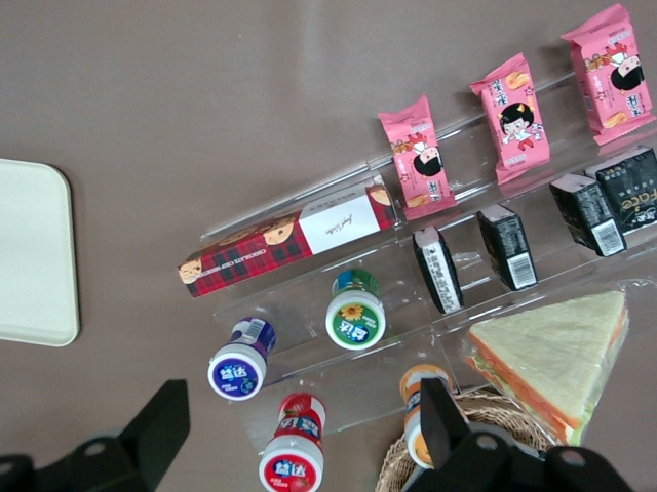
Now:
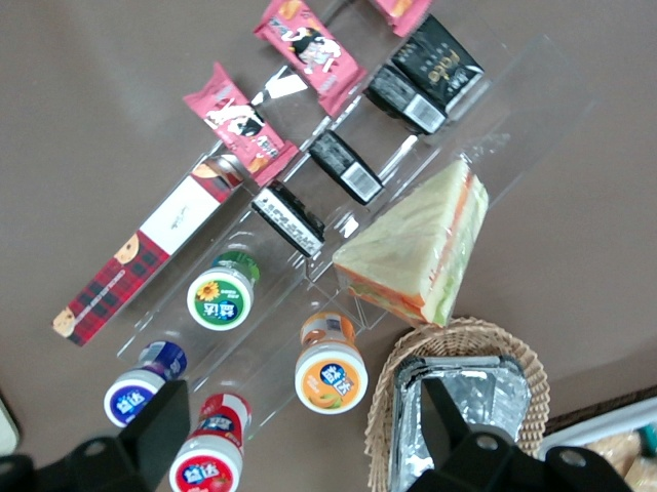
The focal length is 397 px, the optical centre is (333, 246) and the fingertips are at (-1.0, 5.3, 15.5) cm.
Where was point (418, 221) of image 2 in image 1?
[574, 339]
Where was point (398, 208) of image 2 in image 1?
[550, 312]
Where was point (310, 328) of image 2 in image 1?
[419, 378]
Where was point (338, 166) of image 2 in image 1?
[510, 249]
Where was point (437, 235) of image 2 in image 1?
[597, 364]
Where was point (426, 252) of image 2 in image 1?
[585, 378]
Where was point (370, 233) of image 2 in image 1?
[516, 322]
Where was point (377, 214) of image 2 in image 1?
[516, 300]
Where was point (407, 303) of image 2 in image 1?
[550, 415]
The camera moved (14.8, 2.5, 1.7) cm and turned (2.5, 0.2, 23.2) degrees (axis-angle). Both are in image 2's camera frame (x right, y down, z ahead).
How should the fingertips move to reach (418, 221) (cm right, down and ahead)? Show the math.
Match in image 1: (574, 339)
Lens distortion: small
With the camera's turn undone = (574, 339) rotated by (-2.5, -0.2, -23.2) degrees = (594, 254)
Shift in x = 594 - 418 = 176 px
Pixels from centre = 594 - 333 = 261 px
Depth = (focal length · move right - pixels from centre · move ahead) / shift = (397 · 14.8 - 261 · 1.7) / 176 = (5875.6 - 443.7) / 176 = 5431.9 / 176 = 30.9 cm
Right of the camera = (x - centre x) · depth / focal length = (418 - 333) · 30.9 / 397 = 6.6 cm
Down from the camera = (y - centre y) · depth / focal length = (221 - 246) · 30.9 / 397 = -1.9 cm
From the fingertips = (right, down, depth) - fingertips = (6.6, -1.9, 30.9) - (-1.0, 5.3, 15.5) = (7.6, -7.2, 15.4) cm
Would closing now pinch that exact spot? no
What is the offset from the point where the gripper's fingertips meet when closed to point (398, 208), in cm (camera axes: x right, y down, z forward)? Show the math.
Match in image 1: (550, 312)
Lens distortion: small
With the camera's turn undone = (550, 312) rotated by (-2.5, -0.2, -23.2) degrees = (561, 238)
Shift in x = 561 - 398 = 163 px
Pixels from centre = 561 - 333 = 228 px
Depth = (focal length · move right - pixels from centre · move ahead) / shift = (397 · 14.8 - 228 · 1.7) / 163 = (5875.6 - 387.6) / 163 = 5488 / 163 = 33.7 cm
Right of the camera = (x - centre x) · depth / focal length = (398 - 333) · 33.7 / 397 = 5.5 cm
Down from the camera = (y - centre y) · depth / focal length = (208 - 246) · 33.7 / 397 = -3.2 cm
From the fingertips = (right, down, depth) - fingertips = (5.5, -3.2, 33.7) - (-1.0, 5.3, 15.5) = (6.5, -8.5, 18.2) cm
Would closing now pinch that exact spot? no
